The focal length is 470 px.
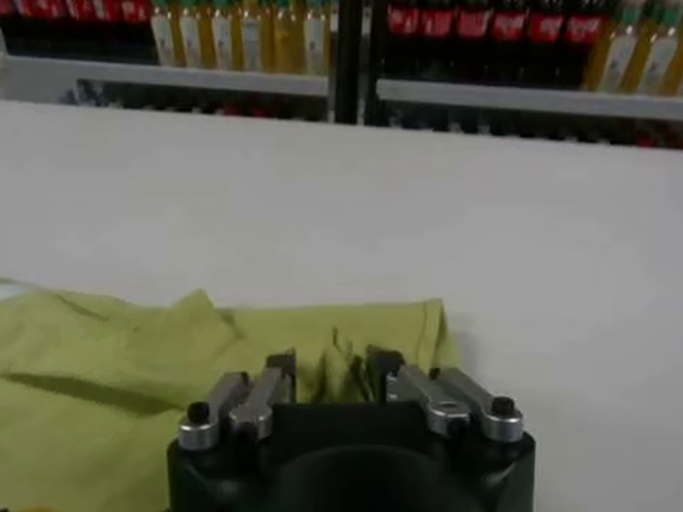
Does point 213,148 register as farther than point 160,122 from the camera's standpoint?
No

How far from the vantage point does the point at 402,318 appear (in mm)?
288

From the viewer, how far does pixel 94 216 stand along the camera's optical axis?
0.40 metres

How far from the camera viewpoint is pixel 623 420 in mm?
251

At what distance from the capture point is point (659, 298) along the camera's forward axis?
1.103ft

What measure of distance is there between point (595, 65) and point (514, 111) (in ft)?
0.79

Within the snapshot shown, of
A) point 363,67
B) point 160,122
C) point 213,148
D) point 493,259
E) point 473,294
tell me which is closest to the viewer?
point 473,294

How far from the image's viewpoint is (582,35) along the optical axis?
94.1cm

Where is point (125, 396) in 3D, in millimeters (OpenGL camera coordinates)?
(-116, -76, -243)

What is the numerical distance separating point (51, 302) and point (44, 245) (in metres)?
0.10

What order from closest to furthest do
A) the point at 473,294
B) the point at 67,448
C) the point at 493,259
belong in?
the point at 67,448 → the point at 473,294 → the point at 493,259

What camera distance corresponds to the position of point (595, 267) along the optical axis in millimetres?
365

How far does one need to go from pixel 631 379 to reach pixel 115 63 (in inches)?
47.95

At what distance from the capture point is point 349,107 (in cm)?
98.9

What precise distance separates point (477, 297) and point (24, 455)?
11.15 inches

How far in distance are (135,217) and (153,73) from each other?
2.772 ft

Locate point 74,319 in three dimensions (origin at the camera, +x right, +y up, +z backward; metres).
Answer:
(-0.165, -0.039, -0.279)

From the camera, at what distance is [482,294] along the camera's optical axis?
333 mm

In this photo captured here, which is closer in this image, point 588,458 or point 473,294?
point 588,458

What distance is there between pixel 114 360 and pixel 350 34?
836mm

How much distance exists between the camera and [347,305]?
296 mm

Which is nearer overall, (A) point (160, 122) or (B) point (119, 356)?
(B) point (119, 356)

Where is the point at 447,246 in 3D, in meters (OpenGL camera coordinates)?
(0.085, 0.007, -0.381)
